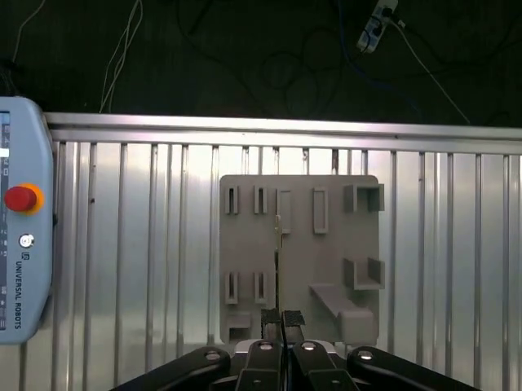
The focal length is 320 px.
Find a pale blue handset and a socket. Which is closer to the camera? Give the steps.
Pale blue handset: pixel (26, 152), depth: about 38.3 cm
Socket: pixel (378, 24), depth: about 127.5 cm
Comparison: 38.3 < 127.5
Answer: pale blue handset
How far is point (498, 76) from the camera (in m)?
1.306
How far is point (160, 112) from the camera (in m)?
1.245
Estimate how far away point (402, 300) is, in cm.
42.9
